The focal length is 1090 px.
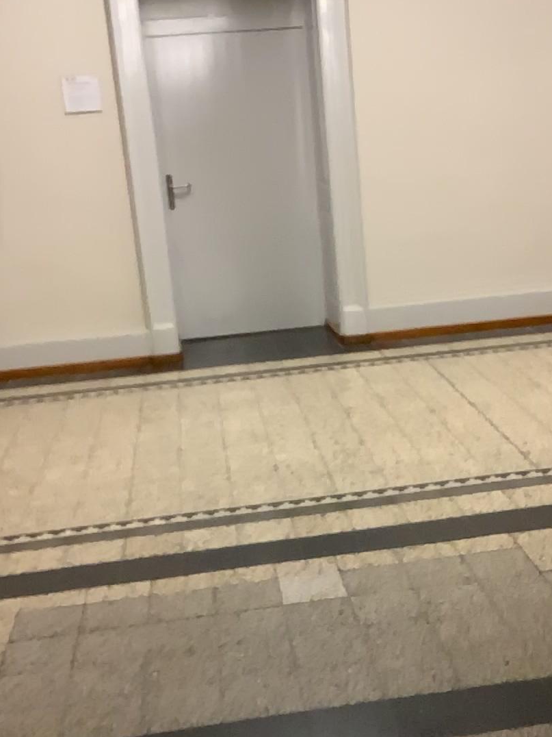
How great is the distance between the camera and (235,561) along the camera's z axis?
3.70 meters

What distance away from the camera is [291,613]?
129 inches

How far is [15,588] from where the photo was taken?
362 cm

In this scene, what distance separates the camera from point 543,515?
3821 mm

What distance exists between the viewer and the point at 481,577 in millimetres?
3377

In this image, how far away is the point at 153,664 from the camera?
119 inches

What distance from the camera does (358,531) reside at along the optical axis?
3856 millimetres

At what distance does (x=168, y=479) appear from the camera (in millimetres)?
4565
